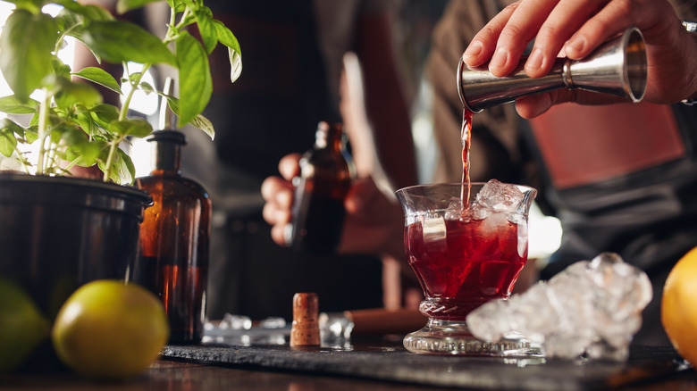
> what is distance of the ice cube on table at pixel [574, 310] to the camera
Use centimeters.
46.4 cm
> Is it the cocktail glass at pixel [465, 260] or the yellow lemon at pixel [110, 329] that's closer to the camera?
the yellow lemon
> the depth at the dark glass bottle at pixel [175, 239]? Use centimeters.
61.9 cm
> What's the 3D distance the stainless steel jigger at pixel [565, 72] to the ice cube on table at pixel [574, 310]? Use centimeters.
16.2 cm
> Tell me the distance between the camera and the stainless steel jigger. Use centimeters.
55.9 cm
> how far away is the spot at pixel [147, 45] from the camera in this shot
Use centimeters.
47.7 cm
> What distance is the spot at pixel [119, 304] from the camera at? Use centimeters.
45.3 cm
